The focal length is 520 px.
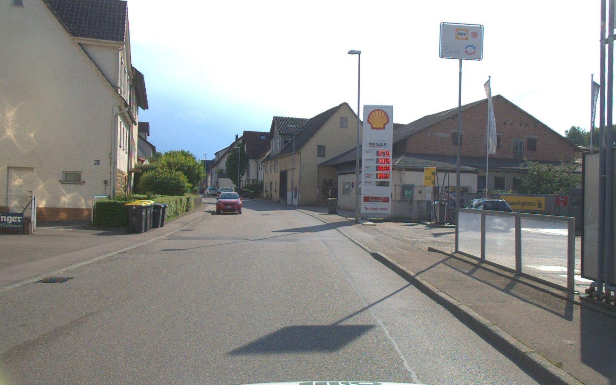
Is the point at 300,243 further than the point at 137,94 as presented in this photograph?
No

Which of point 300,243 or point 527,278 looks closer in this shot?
point 527,278

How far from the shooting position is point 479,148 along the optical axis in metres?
47.4

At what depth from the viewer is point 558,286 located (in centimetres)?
761

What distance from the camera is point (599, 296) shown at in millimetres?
6575

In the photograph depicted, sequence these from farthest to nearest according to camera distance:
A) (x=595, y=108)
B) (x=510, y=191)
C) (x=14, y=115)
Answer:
(x=510, y=191), (x=595, y=108), (x=14, y=115)

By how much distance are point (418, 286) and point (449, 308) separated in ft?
5.73

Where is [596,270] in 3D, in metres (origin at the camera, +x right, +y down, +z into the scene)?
(3.73, 1.02, 6.81)

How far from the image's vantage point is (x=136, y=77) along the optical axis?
97.5 ft

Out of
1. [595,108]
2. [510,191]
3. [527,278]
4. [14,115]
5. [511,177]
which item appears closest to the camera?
[527,278]

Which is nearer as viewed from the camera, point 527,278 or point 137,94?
point 527,278

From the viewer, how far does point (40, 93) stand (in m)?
22.3

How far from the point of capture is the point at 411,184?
118 feet

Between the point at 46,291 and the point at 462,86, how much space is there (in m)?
9.54

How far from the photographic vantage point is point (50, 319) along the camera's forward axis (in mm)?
6311

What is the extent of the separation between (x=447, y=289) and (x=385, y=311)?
4.86 ft

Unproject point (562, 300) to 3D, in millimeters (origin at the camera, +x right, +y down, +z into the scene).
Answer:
(3268, 1383, 6785)

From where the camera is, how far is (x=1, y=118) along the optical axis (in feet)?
72.0

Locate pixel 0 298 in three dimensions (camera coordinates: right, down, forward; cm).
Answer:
(-453, 150, 751)

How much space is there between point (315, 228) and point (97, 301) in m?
15.7

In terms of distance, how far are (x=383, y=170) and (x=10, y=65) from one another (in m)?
18.7

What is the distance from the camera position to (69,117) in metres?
22.7

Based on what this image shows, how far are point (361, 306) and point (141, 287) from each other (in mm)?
3679
